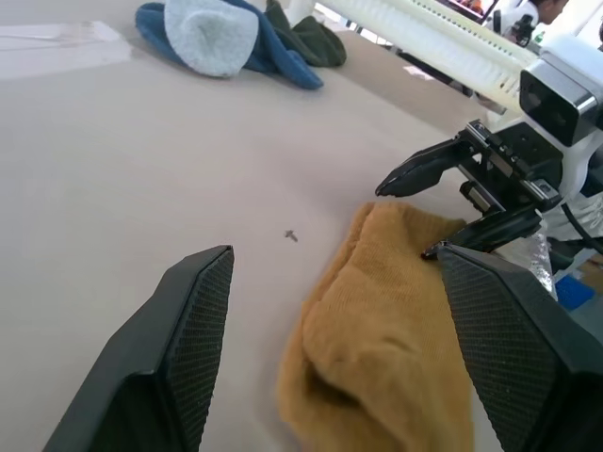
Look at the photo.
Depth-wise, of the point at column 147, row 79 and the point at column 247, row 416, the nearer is the point at column 247, row 416.
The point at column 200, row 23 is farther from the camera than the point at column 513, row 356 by 8.9 in.
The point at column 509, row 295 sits 2.8 in from the camera.
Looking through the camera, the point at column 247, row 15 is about 13.0 in away.
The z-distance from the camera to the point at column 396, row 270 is 7.5 in.
